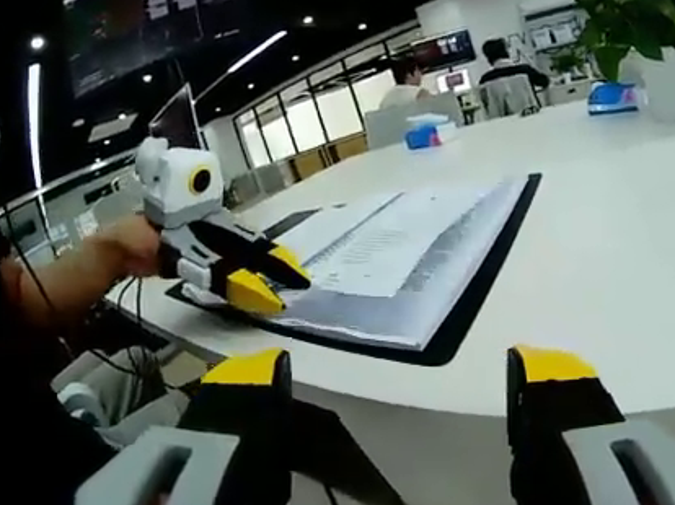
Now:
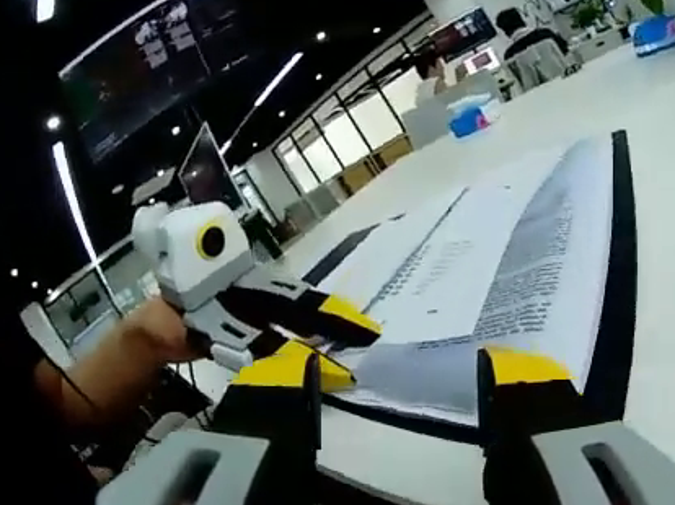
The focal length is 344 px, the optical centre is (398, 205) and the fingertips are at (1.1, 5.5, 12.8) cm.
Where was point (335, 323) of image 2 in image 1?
[279, 266]
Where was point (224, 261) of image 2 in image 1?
[204, 198]
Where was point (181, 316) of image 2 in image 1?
[158, 233]
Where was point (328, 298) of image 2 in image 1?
[277, 247]
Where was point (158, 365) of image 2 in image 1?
[115, 280]
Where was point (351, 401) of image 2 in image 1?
[279, 323]
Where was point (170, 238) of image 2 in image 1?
[168, 169]
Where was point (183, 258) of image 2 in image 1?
[175, 186]
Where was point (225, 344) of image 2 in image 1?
[191, 260]
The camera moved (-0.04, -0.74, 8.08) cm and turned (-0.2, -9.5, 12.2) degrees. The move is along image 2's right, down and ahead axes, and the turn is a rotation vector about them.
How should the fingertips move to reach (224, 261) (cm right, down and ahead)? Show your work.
In image 1: (204, 198)
Lens distortion: too large to triangulate
Depth ~ 23.4 cm
Right of the camera ~ -13.2 cm
Down from the camera ~ 4.3 cm
Offset = (right, down, depth) - fingertips = (-13.2, 4.3, 23.4) - (1.1, 5.5, 12.8) = (-14.3, -1.2, 10.6) cm
If I closed now, would that point be between the fingertips? no
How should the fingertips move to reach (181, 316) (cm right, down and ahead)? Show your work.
In image 1: (158, 233)
Lens distortion: too large to triangulate
Depth ~ 21.6 cm
Right of the camera ~ -16.7 cm
Down from the camera ~ 8.6 cm
Offset = (right, down, depth) - fingertips = (-16.7, 8.6, 21.6) - (1.1, 5.5, 12.8) = (-17.8, 3.1, 8.8) cm
If I closed now, would that point be between the fingertips? no
